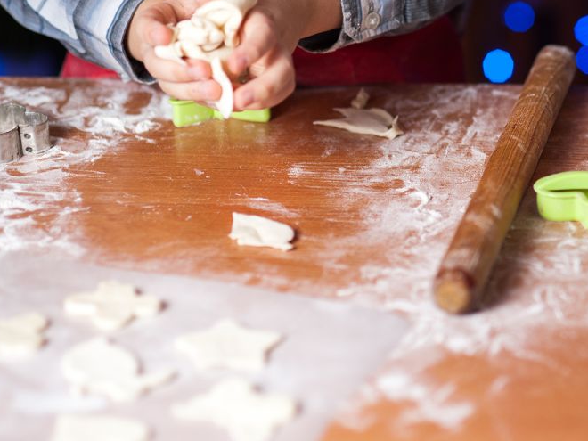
ok so the wooden rolling pin and the green cookie cutter at (208, 113), which one is further away from the camera in this shot
Answer in a sentence. I think the green cookie cutter.
Give the depth of the surface at (565, 134) relative to the camera. Answer in a sentence. The depth is 1.213 metres.
Find the depth of the surface at (192, 268). Answer in a sentence. That's 0.985 metres.
Depth to the surface at (185, 342), please. Answer in a sentence. I'd say 0.897 metres.
